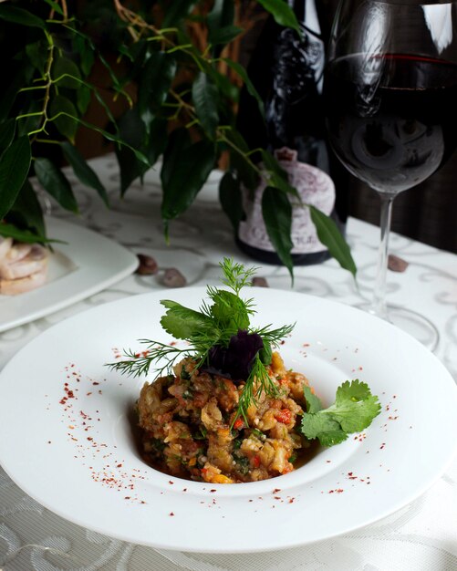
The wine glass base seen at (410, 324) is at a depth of 0.895 m.
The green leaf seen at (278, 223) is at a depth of 0.909 m.
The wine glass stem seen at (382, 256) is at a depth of 0.894 m.
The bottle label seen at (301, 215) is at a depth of 0.957 m.
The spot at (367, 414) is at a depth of 0.717 m.
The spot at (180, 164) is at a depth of 0.922 m.
